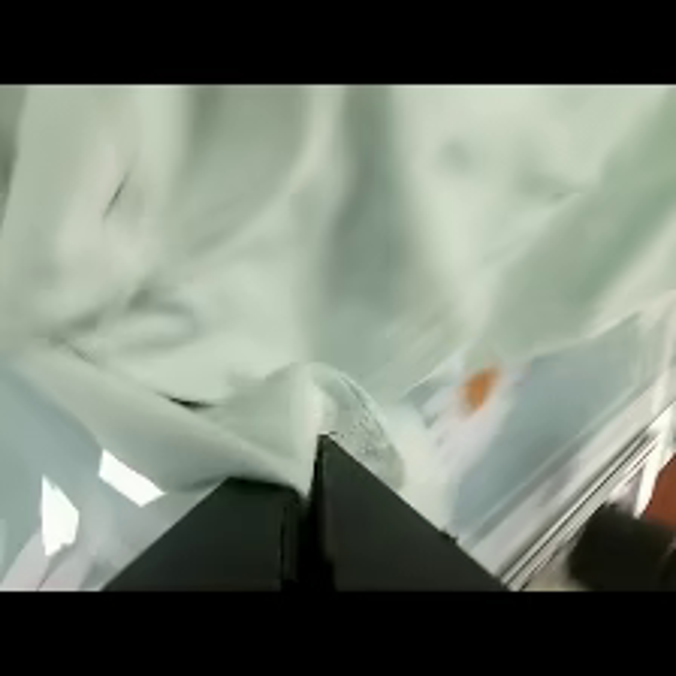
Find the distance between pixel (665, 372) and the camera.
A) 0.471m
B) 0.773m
B

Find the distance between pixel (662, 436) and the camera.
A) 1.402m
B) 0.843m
B

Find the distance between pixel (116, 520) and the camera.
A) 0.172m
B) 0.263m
B

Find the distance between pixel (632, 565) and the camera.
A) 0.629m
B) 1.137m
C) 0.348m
A

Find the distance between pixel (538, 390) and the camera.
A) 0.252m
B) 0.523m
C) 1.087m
B

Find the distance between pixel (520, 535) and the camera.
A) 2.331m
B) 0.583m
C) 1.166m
B

